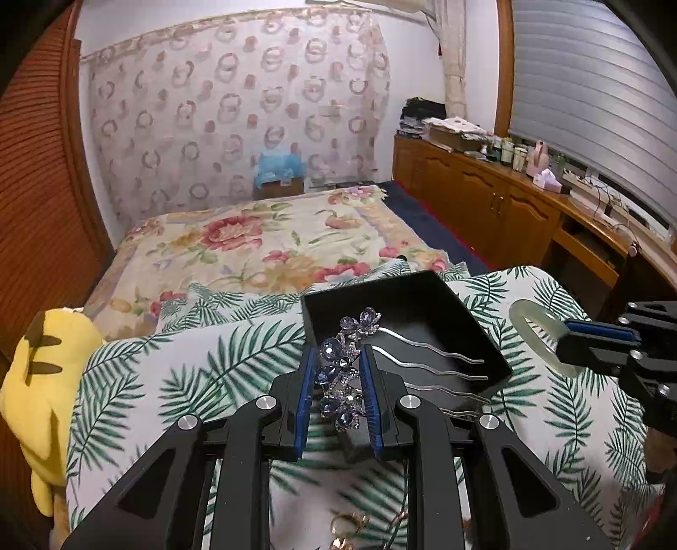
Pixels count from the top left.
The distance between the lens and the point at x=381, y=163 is 80.2 in.
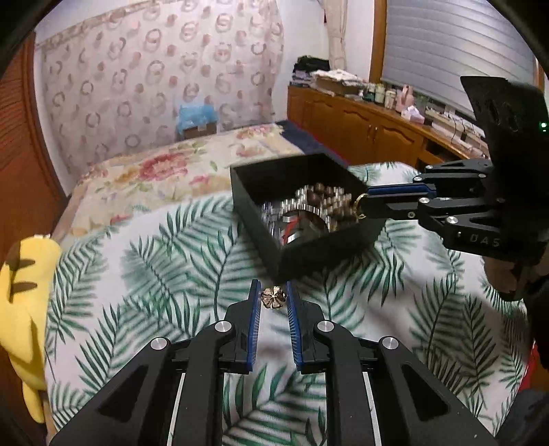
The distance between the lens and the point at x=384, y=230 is 9.5 in.
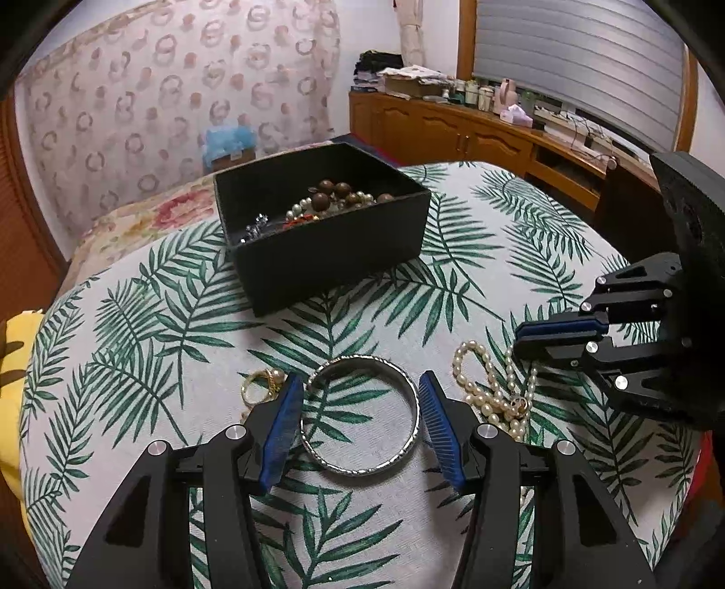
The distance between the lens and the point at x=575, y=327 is 4.8 in.
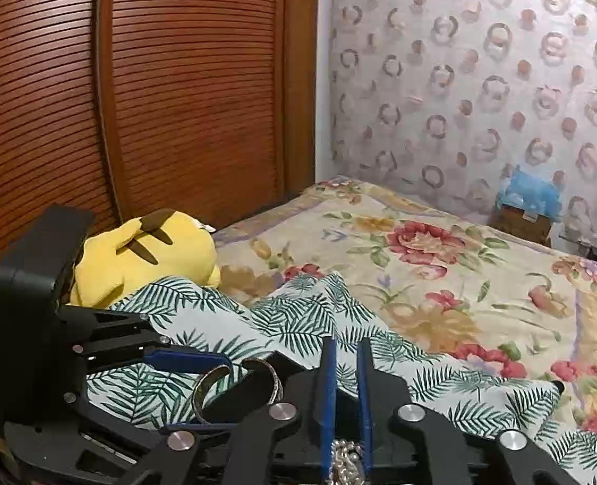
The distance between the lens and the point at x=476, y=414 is 16.8 in.
